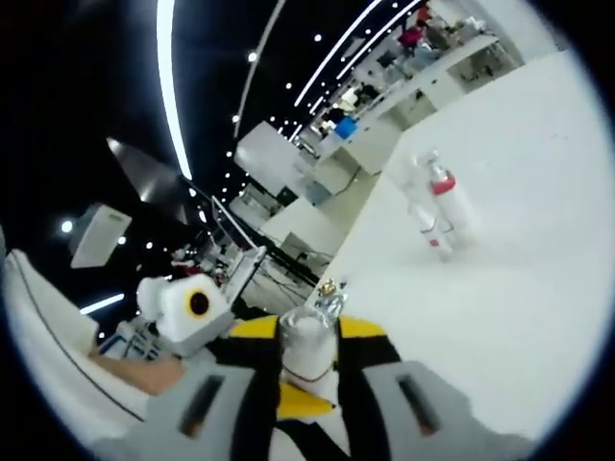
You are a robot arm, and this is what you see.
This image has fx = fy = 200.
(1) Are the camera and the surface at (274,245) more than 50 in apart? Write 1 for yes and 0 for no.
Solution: 0
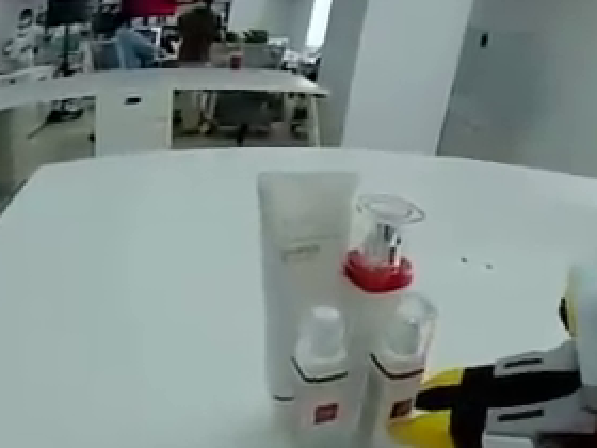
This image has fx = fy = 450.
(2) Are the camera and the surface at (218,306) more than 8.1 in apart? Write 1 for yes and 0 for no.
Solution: 1
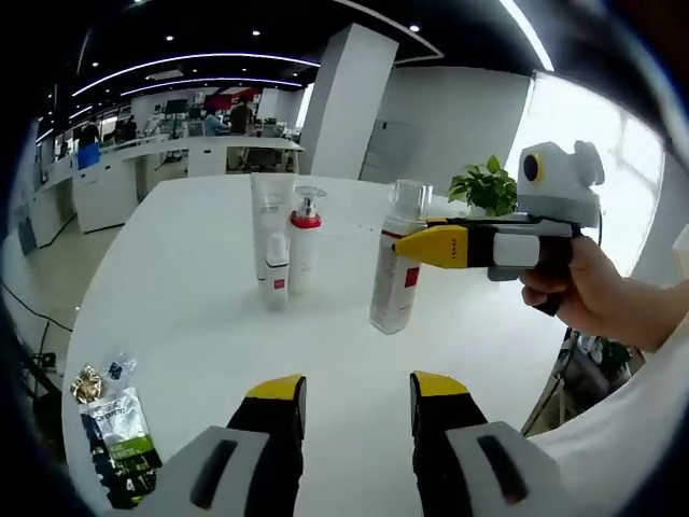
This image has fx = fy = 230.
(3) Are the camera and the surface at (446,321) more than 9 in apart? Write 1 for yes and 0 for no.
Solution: 1
